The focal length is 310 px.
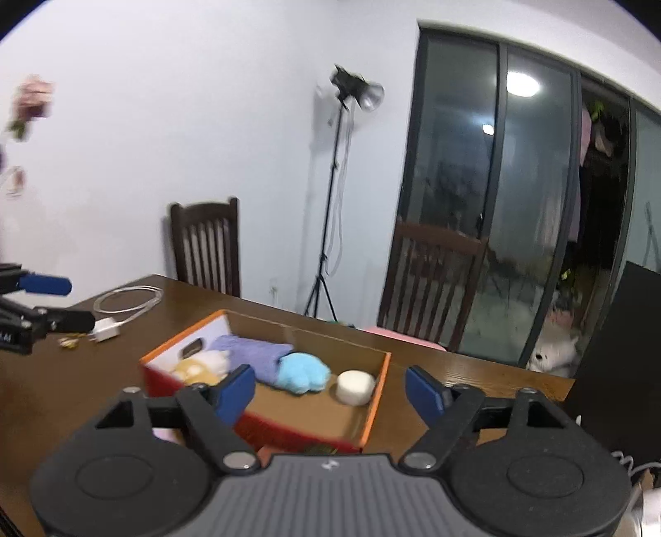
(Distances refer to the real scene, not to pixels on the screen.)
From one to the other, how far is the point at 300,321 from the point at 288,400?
28.9cm

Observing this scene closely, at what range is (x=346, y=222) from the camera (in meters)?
1.912

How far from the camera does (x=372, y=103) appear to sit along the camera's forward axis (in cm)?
145.5

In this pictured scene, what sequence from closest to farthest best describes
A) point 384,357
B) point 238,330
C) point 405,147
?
point 384,357 → point 238,330 → point 405,147

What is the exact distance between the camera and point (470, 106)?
1.553 m

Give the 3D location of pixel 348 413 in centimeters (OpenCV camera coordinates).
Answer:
(2.4, 17.3, 44.0)

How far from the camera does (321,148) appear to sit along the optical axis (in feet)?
5.905

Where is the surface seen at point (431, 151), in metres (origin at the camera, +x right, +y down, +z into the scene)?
(0.640, -0.951, 1.748)

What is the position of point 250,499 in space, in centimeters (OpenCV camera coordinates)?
(-1.4, 3.5, 4.4)

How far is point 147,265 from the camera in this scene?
2.839ft

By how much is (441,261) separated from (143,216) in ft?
4.097

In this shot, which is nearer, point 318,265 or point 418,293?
point 418,293

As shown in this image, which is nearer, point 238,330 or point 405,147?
point 238,330

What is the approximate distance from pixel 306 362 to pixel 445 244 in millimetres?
876

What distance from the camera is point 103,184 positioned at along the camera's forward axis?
61.8 cm

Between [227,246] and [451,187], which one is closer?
[227,246]

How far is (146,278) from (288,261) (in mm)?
1142

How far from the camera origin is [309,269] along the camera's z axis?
6.907ft

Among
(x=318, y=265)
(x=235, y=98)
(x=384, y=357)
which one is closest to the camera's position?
(x=384, y=357)

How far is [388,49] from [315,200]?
1.171 meters

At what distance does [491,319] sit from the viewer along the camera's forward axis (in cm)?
199.0

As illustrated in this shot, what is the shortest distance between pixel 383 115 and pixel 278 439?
1889 millimetres

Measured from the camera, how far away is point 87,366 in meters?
0.418
